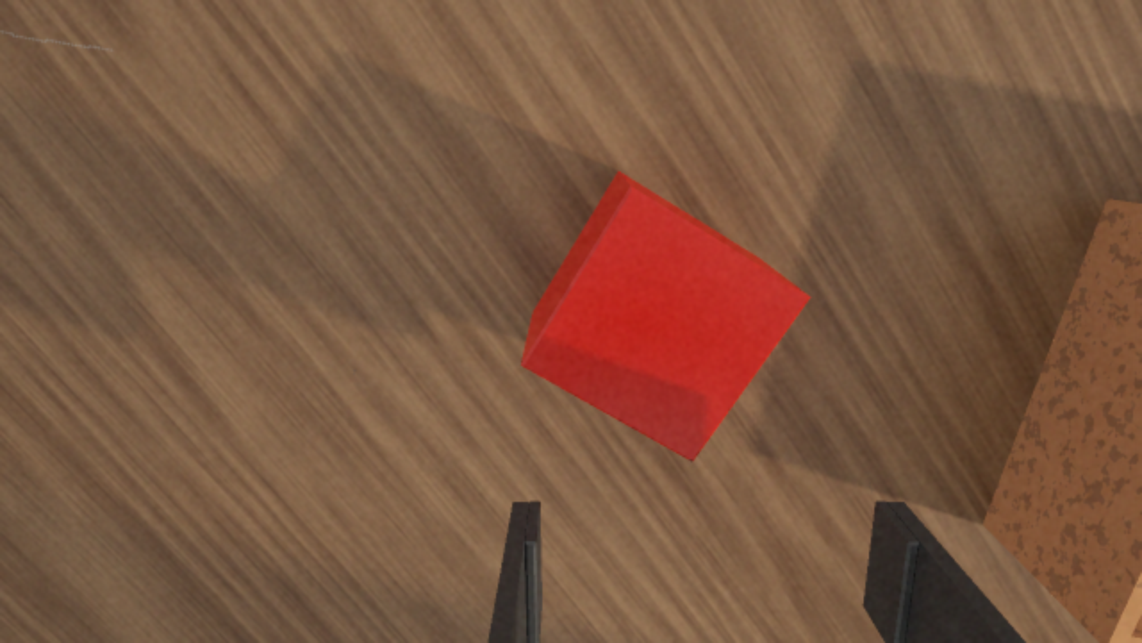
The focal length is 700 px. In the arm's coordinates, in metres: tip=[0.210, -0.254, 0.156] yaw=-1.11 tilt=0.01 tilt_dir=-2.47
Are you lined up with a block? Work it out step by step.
Block: at (659, 318)
Going straight down, the gripper lands at: (664, 417)
Error right in the image ≈ -0.008 m
Error up in the image ≈ 0.043 m
Image right, in the arm's axes = (cos(yaw), sin(yaw)) = (cos(-1.11), sin(-1.11)) = (0.445, -0.896)
Image up, in the arm's axes = (-sin(yaw), cos(yaw)) = (0.896, 0.445)
Move = error right × image right + error up × image up = -0.008 × (0.445, -0.896) + 0.043 × (0.896, 0.445) = (0.035, 0.026) m
New position = tip + move = (0.210, -0.254) + (0.035, 0.026) = (0.245, -0.228) m
Length of the move = √(0.035² + 0.026²) = 0.044 m
Lined up (within 0.02 m)? 0.044 ≥ 0.02, so no
